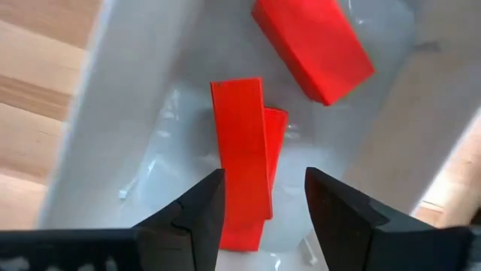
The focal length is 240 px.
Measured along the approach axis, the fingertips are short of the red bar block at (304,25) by 2.7 centimeters.
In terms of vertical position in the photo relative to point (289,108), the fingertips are further down.
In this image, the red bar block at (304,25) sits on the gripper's right.
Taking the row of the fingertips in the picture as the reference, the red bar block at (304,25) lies above it.
